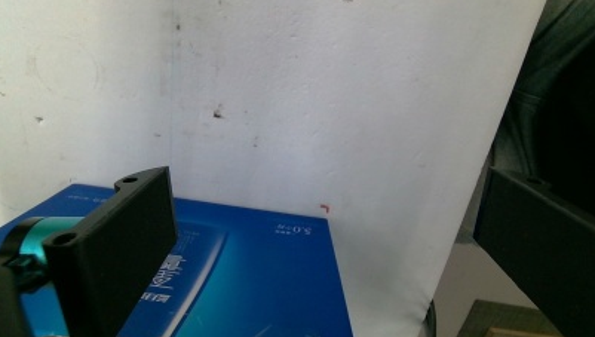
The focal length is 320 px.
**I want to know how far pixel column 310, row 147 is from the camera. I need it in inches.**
Around 11.7 in

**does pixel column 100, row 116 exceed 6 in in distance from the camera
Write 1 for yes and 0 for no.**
1

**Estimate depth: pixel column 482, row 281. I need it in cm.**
Around 115.3 cm

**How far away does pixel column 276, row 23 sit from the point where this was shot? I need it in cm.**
Around 25.9 cm

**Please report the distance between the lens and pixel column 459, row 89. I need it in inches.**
Around 11.1 in

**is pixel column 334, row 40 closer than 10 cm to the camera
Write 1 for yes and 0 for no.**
0

